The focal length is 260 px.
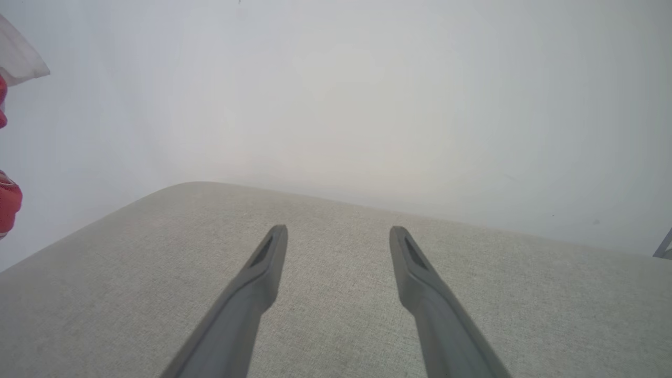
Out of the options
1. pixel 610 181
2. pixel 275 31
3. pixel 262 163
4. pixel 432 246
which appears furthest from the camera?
pixel 262 163

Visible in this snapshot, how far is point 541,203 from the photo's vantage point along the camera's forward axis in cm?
44.9

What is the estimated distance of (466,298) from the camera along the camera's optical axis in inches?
9.60

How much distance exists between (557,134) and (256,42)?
55.6 centimetres

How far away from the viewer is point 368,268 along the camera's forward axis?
0.291 metres

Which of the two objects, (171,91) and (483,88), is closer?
(483,88)

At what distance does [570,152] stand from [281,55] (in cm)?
52.9

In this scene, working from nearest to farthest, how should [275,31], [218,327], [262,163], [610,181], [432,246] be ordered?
[218,327] < [432,246] < [610,181] < [275,31] < [262,163]

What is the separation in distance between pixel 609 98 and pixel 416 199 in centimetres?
32.7

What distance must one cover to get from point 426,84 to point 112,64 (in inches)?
34.26

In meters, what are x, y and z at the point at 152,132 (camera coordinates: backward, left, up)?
(-0.803, 0.566, 0.174)

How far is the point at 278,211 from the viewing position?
1.413 ft

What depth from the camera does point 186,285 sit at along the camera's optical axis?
0.966 ft

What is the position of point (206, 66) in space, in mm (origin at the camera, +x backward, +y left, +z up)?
(-598, 297, 282)

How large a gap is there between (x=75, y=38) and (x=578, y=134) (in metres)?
1.207

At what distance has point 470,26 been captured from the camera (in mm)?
373

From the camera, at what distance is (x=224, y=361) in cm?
6.0

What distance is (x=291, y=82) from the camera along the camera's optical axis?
531 mm

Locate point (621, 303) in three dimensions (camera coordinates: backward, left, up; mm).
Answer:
(-227, -266, -107)

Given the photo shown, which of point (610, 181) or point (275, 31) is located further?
point (275, 31)

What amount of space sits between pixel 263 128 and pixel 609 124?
0.624 meters

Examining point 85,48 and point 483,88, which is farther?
point 85,48

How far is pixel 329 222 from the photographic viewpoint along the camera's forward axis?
0.386 meters
